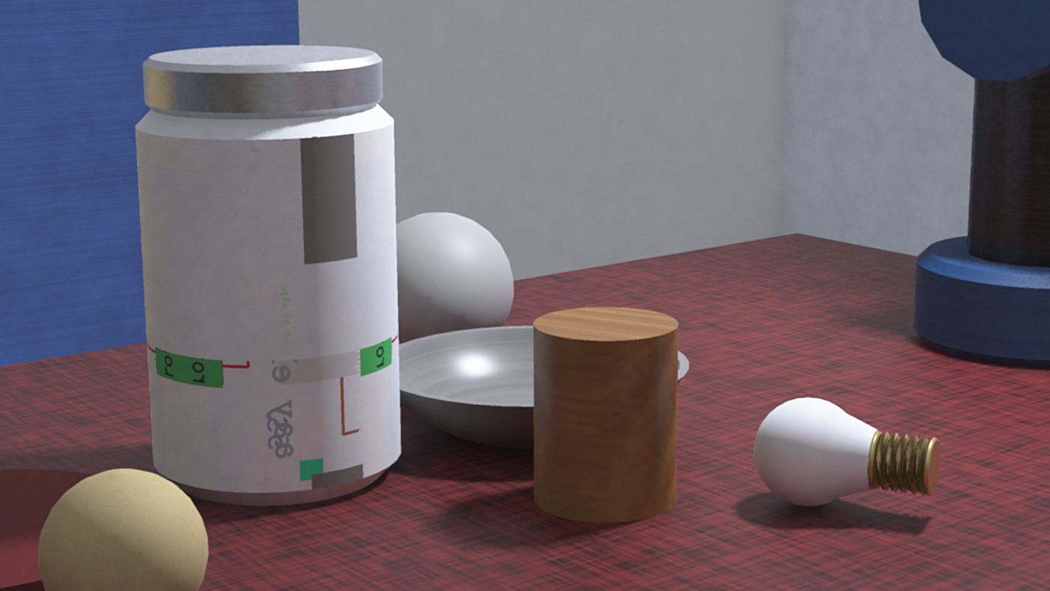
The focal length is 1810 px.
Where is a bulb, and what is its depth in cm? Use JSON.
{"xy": [838, 455], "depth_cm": 50.8}
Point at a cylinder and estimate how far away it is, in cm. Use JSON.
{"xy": [605, 413], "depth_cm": 50.4}
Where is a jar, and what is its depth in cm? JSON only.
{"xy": [269, 271], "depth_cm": 50.6}
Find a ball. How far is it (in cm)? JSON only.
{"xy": [449, 277], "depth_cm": 65.5}
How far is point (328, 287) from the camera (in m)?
0.513
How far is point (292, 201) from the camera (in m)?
0.503
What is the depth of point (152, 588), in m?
0.418
